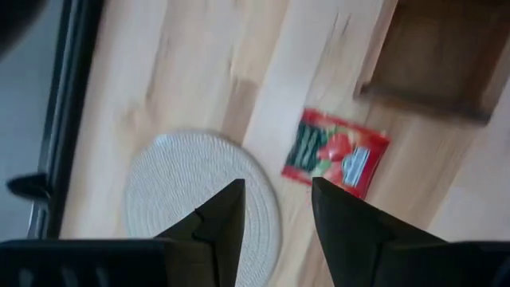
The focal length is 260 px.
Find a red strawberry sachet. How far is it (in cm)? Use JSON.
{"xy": [339, 150], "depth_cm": 22.2}
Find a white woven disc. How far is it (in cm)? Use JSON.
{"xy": [190, 163], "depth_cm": 27.3}
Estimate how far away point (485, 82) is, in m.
0.151
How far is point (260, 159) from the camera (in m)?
0.252
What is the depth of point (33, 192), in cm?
33.8
